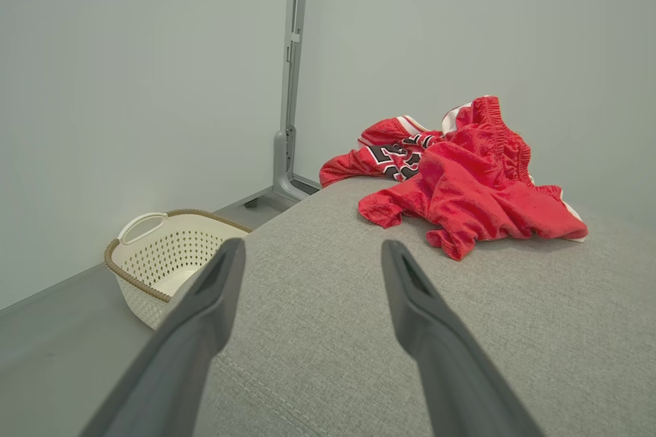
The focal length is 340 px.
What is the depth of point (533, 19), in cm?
64.7
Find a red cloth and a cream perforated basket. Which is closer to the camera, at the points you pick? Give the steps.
Red cloth: pixel (473, 192), depth ≈ 32.7 cm
Cream perforated basket: pixel (153, 259), depth ≈ 72.5 cm
Depths: 32.7 < 72.5
Closer: red cloth
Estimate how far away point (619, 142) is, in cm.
64.1
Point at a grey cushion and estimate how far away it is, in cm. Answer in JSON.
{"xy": [607, 317], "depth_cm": 27.0}
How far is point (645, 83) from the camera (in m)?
0.586
